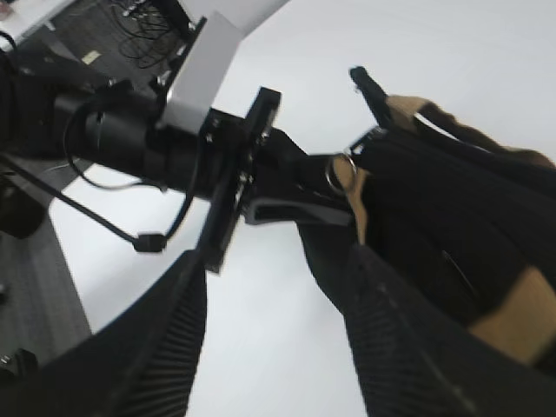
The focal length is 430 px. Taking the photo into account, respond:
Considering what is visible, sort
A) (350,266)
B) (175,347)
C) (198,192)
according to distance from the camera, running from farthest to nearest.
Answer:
(198,192) > (350,266) > (175,347)

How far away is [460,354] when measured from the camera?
71 mm

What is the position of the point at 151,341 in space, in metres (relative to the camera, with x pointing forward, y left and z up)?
(0.075, 0.022, -0.026)

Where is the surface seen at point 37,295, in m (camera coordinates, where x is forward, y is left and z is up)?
(1.669, 0.940, -0.400)

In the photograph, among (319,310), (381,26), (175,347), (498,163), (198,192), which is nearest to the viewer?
(175,347)

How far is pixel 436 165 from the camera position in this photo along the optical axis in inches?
9.32

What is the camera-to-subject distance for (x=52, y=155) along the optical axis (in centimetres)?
27.9

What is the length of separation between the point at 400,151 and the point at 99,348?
0.211 meters

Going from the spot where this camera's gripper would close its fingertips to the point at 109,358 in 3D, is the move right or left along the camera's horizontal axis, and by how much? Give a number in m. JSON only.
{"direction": "left", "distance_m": 0.026}

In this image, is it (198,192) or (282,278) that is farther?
(282,278)

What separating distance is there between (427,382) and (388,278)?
0.036 m

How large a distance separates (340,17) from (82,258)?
1.760 feet

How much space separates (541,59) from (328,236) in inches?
13.02

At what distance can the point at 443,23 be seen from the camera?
0.556 meters

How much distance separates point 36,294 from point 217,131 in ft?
5.662

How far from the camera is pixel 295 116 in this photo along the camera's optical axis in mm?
596

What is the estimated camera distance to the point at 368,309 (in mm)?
96

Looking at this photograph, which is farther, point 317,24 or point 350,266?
point 317,24

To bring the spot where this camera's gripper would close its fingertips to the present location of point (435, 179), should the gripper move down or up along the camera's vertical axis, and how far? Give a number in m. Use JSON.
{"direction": "up", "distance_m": 0.033}

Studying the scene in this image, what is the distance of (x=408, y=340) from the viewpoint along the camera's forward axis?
0.246 feet

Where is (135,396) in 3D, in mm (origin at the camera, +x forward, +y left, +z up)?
(62, 21, -30)

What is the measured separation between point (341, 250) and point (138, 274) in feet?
1.145

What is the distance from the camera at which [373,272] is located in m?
0.101

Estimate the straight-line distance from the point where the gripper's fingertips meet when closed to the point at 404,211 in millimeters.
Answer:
151

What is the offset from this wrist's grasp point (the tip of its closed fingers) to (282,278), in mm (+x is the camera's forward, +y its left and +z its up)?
(328, -4, -65)

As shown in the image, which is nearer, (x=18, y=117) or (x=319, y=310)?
(x=18, y=117)

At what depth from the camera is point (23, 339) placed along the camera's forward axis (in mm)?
1568
